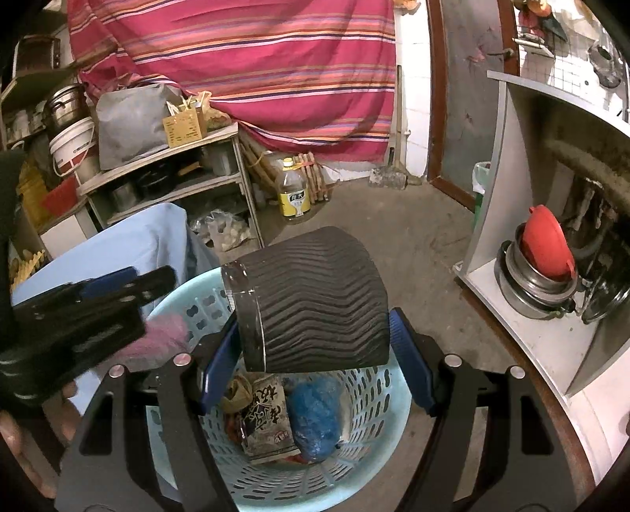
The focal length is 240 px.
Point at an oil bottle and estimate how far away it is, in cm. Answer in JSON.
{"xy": [294, 199], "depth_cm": 119.0}
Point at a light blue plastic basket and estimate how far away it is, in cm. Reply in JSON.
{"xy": [379, 392], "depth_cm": 19.1}
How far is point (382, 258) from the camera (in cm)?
100.8
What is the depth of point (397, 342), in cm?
9.4
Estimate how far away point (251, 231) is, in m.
1.149
